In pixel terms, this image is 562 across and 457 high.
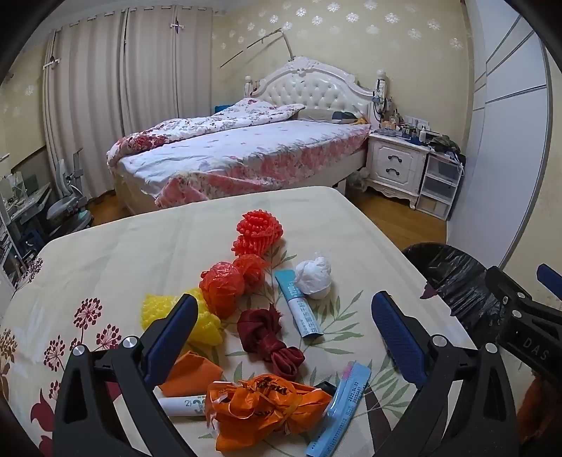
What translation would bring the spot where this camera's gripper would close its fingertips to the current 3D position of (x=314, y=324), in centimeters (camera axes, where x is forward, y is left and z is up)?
(5.3, -2.7, -4.6)

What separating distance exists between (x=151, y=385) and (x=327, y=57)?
268.6 cm

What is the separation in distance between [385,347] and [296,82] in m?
2.677

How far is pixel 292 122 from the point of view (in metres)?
1.702

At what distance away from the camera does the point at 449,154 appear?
4.205 feet

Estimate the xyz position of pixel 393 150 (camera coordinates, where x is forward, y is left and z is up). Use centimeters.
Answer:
(153.8, -91.1, 71.3)

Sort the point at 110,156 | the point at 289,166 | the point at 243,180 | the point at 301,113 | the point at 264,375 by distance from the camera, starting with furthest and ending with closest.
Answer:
the point at 301,113
the point at 110,156
the point at 289,166
the point at 243,180
the point at 264,375

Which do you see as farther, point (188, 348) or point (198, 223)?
point (198, 223)

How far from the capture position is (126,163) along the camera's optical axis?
0.945 meters

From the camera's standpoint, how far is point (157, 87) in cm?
194.8

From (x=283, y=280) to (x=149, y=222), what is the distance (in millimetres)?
291

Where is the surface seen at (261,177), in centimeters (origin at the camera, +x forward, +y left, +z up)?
(82.5, 8.9, 23.2)

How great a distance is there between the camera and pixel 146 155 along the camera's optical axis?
0.933 meters

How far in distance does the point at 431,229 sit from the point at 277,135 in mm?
1346

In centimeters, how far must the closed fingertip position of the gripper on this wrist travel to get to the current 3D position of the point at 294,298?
8.6

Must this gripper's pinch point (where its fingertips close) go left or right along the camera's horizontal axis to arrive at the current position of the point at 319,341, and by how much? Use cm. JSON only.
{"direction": "right", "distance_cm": 3.2}

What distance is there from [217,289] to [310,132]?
1.286m

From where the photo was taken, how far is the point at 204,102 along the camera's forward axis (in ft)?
8.687

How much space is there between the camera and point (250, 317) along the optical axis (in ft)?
0.565

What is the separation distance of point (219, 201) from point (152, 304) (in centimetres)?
28.5

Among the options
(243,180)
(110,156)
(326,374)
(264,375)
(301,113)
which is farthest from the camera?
(301,113)

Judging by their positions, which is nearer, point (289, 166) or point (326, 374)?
point (326, 374)

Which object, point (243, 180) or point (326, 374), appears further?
point (243, 180)

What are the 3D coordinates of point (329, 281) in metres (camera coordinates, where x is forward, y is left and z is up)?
(0.209, -0.045, -0.044)

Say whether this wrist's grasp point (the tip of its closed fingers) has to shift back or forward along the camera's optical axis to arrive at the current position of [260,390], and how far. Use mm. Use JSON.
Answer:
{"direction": "back", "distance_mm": 18}

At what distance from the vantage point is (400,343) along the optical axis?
73 millimetres

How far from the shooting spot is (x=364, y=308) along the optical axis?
8.13 inches
